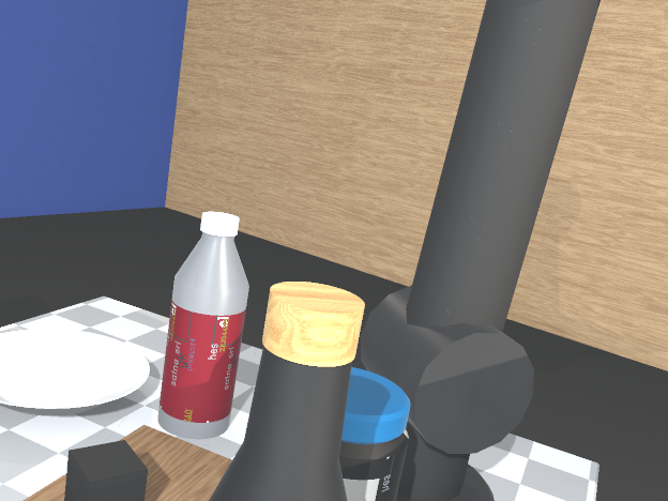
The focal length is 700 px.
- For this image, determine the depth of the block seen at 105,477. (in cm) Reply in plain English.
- 42.7 cm.
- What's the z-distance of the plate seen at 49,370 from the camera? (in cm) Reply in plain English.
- Roughly 62.8 cm from the viewpoint.
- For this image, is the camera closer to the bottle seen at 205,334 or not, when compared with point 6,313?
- Yep.
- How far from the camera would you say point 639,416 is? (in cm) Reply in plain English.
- 269.3 cm or so.
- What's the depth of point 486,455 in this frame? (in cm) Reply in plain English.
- Approximately 63.3 cm.
